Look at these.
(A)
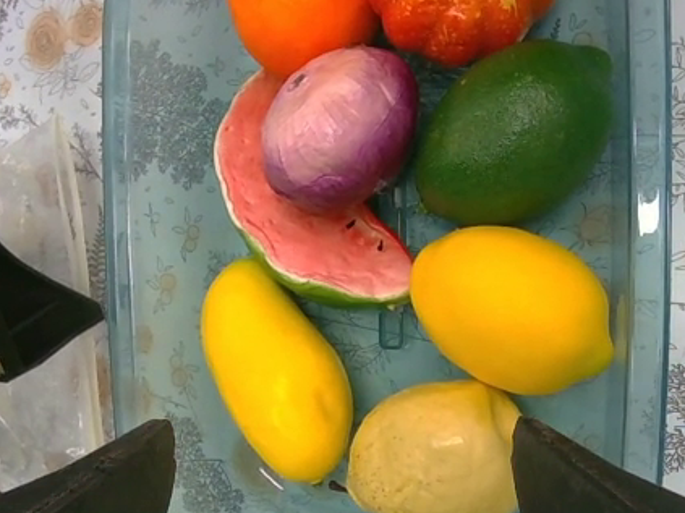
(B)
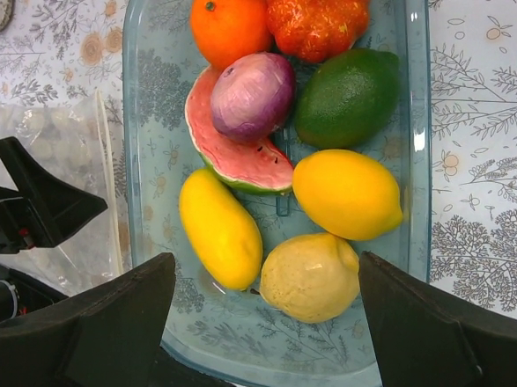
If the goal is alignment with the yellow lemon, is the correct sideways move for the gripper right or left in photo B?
right
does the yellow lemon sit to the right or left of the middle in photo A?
right
